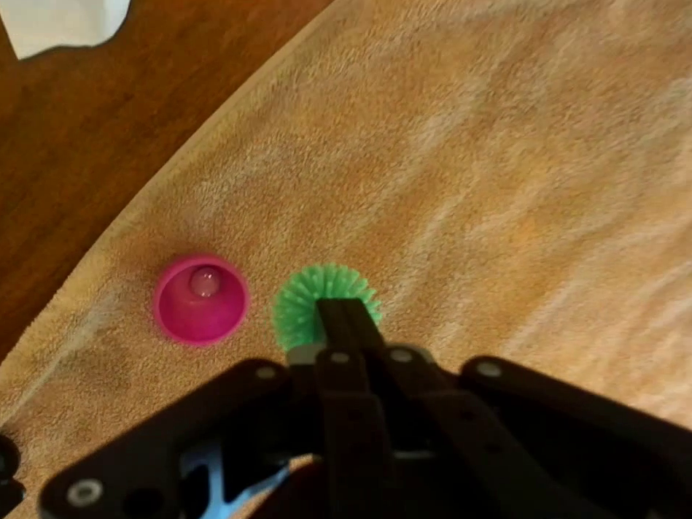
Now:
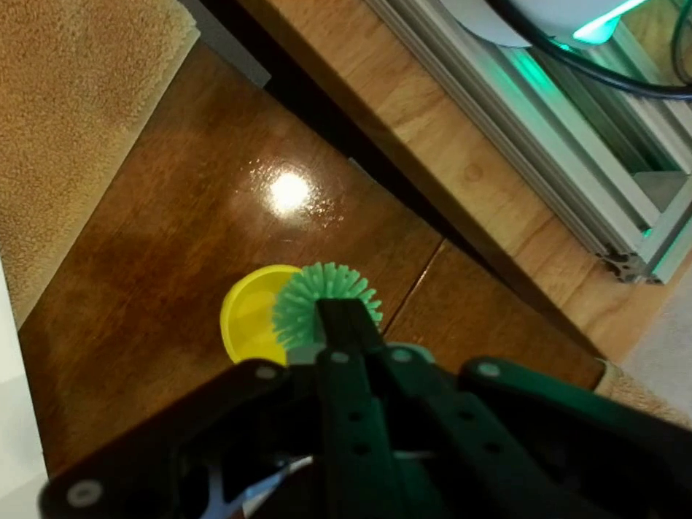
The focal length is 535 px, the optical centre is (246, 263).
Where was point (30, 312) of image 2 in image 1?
out of view
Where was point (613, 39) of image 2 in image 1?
out of view
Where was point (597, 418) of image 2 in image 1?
on the gripper
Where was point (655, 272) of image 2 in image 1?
out of view
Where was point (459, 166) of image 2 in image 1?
out of view
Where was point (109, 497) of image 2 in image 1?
on the gripper
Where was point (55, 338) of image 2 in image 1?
out of view
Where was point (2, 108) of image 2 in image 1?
out of view
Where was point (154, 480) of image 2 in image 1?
on the gripper
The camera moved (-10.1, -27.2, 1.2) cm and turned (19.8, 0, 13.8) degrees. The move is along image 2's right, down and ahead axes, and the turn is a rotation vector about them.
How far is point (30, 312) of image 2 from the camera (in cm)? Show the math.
In image 1: out of view, so can't triangulate
Estimated depth ≈ 27.4 cm
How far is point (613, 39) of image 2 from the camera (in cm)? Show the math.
In image 1: out of view, so can't triangulate
Estimated depth ≈ 37.3 cm
